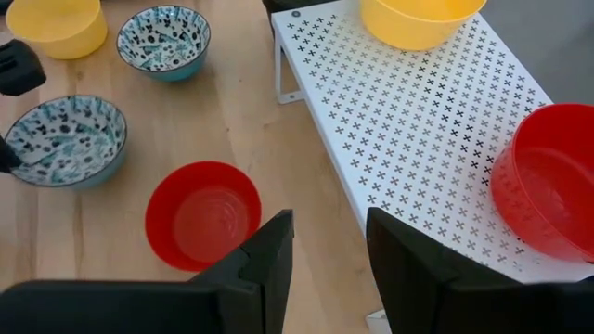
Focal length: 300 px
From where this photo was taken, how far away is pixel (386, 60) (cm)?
About 28.8 cm from the camera.

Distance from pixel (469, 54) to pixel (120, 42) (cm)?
~41.7 cm

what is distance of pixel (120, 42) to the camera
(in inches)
Depth: 15.3 in.

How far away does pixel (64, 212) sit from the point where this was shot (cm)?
I'd estimate 34.6 cm.

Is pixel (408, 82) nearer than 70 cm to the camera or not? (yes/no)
yes

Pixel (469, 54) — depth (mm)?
About 297 mm.

